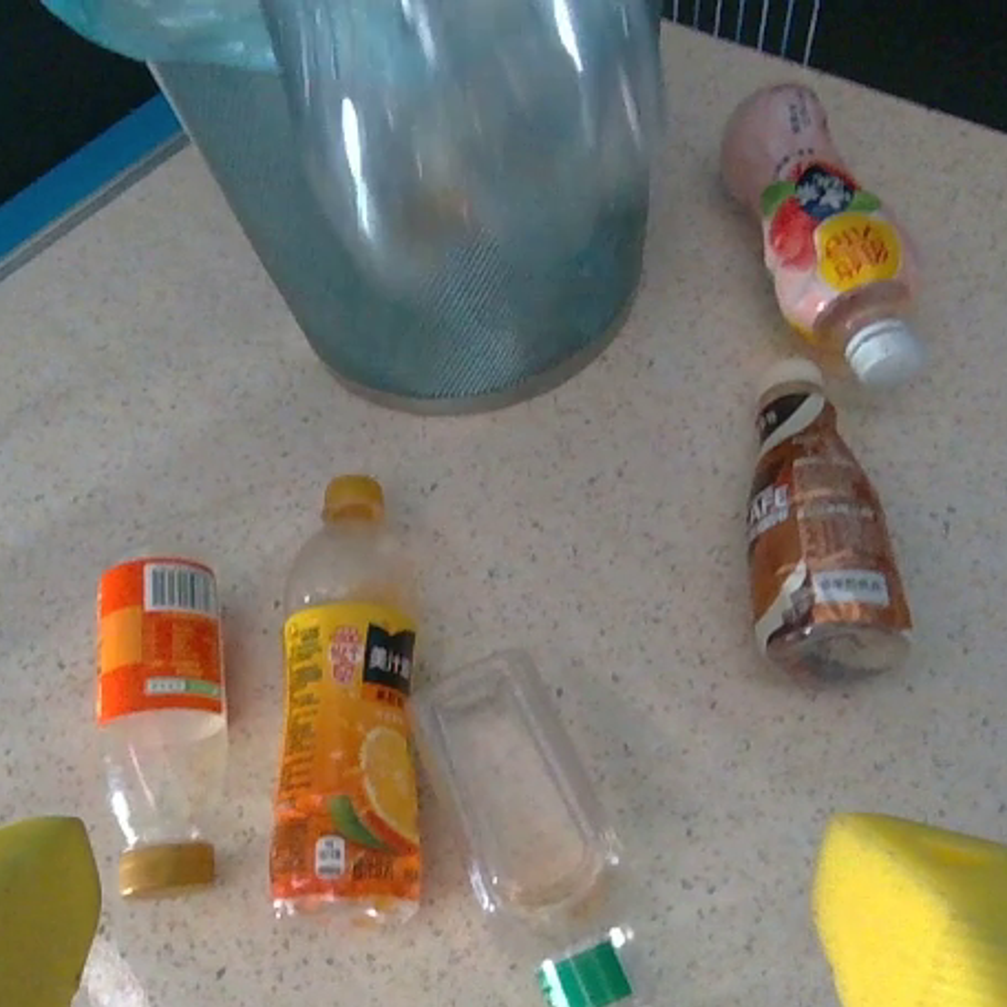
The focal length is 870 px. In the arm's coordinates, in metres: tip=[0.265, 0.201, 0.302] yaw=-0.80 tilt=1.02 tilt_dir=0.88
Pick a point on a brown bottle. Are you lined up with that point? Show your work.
Brown bottle: at (827, 586)
Where the gripper would land if it went straight down: (573, 1004)
Error right in the picture ≈ 0.112 m
Error up in the picture ≈ 0.143 m
Picture right, in the arm's axes = (cos(yaw), sin(yaw)) = (cos(-0.80), sin(-0.80)) = (0.697, -0.717)
Picture up, in the arm's axes = (-sin(yaw), cos(yaw)) = (0.717, 0.697)
Move = error right · picture right + error up · picture up = 0.112 · (0.697, -0.717) + 0.143 · (0.717, 0.697) = (0.181, 0.019) m
New position = tip + move = (0.265, 0.201) + (0.181, 0.019) = (0.446, 0.220) m
Distance to move = √(0.181² + 0.019²) = 0.182 m
Lined up (within 0.02 m)? 0.182 ≥ 0.02, so no
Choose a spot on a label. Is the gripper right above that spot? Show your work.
Label: at (160, 617)
Where the gripper would land if it went straight down: (573, 1004)
Error right in the picture ≈ -0.175 m
Error up in the picture ≈ 0.160 m
Picture right, in the arm's axes = (cos(yaw), sin(yaw)) = (cos(-0.80), sin(-0.80)) = (0.697, -0.717)
Picture up, in the arm's axes = (-sin(yaw), cos(yaw)) = (0.717, 0.697)
Move = error right · picture right + error up · picture up = -0.175 · (0.697, -0.717) + 0.160 · (0.717, 0.697) = (-0.007, 0.237) m
New position = tip + move = (0.265, 0.201) + (-0.007, 0.237) = (0.258, 0.438) m
Distance to move = √((-0.007)² + 0.237²) = 0.237 m
Lined up (within 0.02 m)? 0.237 ≥ 0.02, so no
